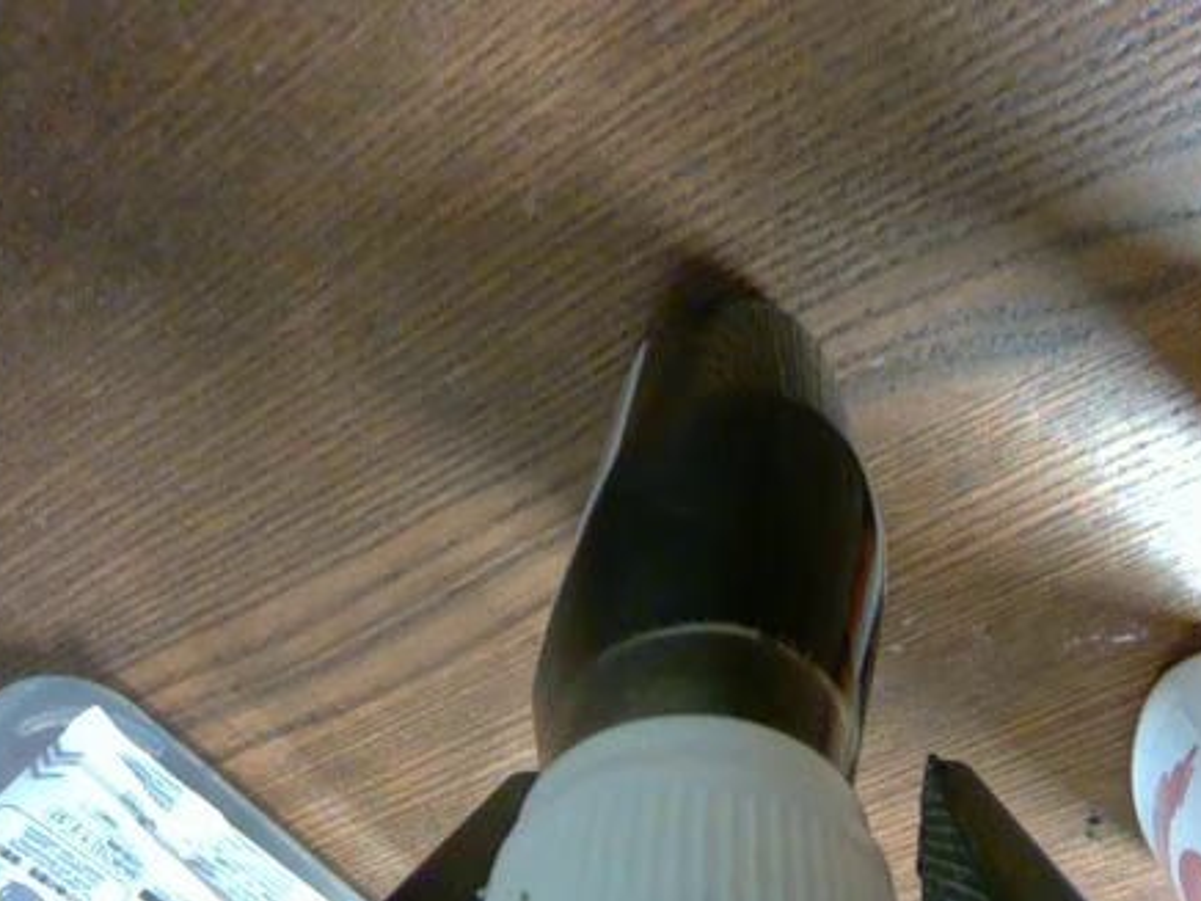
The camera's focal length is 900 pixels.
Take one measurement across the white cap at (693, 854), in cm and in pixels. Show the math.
True span ≈ 2.9 cm
Edge pixels: (499, 854), (880, 854)
Span in the image = 880 - 499 = 381 px
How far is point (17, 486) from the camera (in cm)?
16.5
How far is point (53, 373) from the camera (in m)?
0.156
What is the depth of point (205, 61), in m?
0.133
